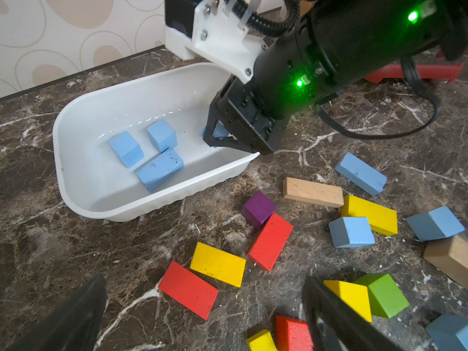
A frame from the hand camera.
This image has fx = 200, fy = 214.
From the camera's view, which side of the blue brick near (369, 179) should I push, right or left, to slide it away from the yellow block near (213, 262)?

left

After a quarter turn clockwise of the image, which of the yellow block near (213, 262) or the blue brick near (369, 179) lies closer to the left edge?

the yellow block

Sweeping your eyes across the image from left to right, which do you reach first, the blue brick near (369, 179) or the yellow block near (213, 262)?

the yellow block

